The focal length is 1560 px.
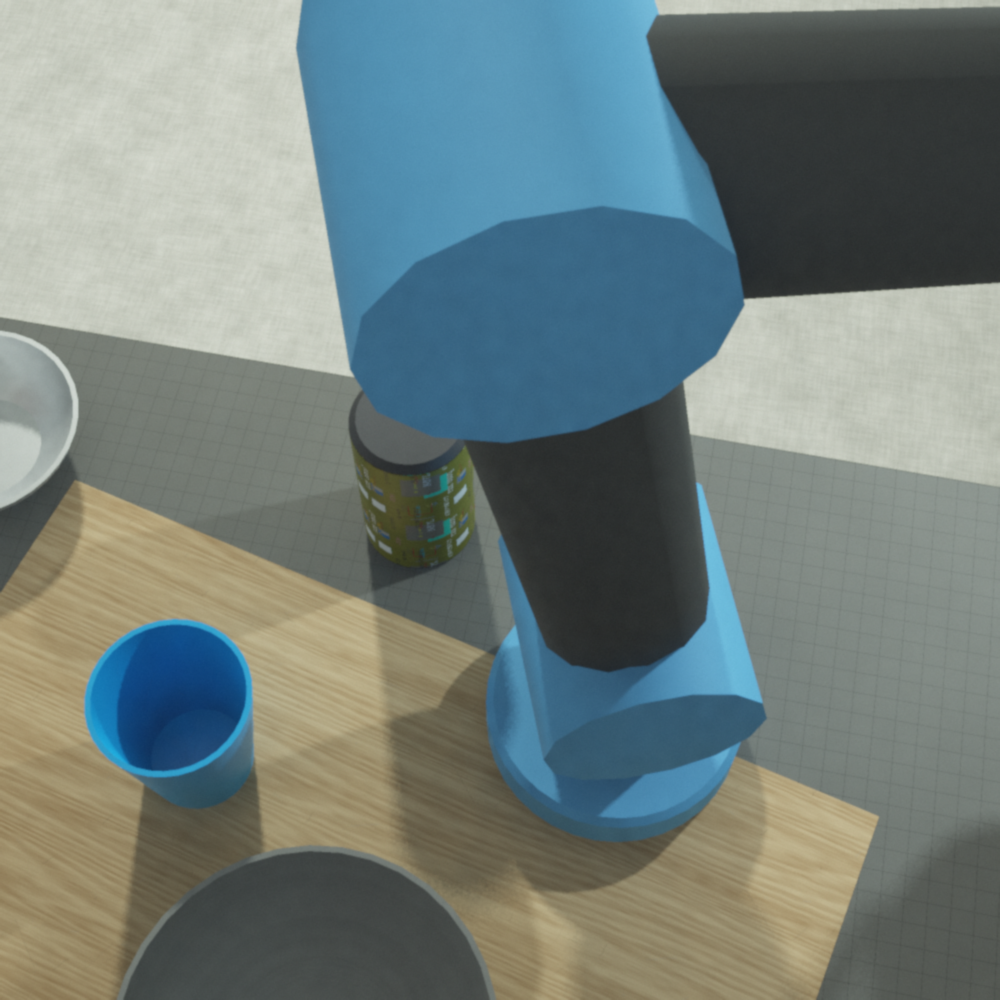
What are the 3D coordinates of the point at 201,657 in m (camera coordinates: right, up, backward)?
(-0.159, -0.084, -0.831)

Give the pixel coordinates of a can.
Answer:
(411, 488)

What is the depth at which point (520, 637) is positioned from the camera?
75.8cm

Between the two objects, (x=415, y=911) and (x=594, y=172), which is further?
(x=415, y=911)

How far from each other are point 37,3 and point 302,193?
56.4 cm

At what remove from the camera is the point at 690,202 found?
392 mm

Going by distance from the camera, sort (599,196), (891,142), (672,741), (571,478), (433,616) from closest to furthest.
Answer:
(599,196) < (891,142) < (571,478) < (672,741) < (433,616)

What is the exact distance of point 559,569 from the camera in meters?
0.605

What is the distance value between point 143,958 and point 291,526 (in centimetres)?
27.7

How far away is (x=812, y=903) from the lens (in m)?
0.832

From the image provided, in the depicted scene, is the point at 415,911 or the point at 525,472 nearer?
the point at 525,472

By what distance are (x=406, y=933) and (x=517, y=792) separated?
97 millimetres

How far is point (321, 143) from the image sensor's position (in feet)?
1.430

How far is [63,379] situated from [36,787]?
0.813 ft

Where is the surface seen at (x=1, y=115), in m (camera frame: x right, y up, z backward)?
(-0.729, 0.562, -2.288)

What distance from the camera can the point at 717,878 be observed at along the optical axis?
2.751 ft

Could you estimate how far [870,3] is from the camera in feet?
7.834

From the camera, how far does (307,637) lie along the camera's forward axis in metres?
0.905
